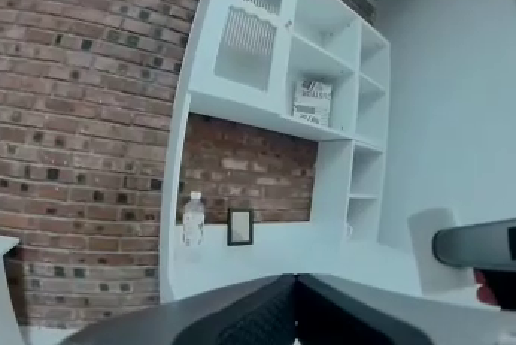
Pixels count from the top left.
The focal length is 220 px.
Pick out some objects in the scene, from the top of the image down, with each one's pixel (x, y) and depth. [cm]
white box: [312, 97]; 103.0 cm
clear plastic bottle: [193, 215]; 64.1 cm
white desk: [288, 247]; 93.4 cm

